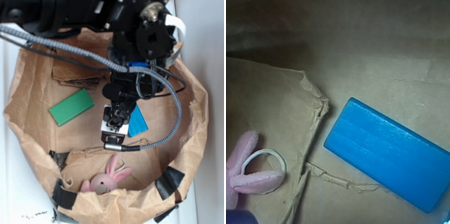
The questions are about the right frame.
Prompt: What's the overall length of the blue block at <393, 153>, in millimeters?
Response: approximately 63 mm

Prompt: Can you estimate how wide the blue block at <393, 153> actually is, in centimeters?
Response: approximately 3.0 cm

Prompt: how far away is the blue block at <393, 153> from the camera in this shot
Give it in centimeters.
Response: approximately 11.6 cm

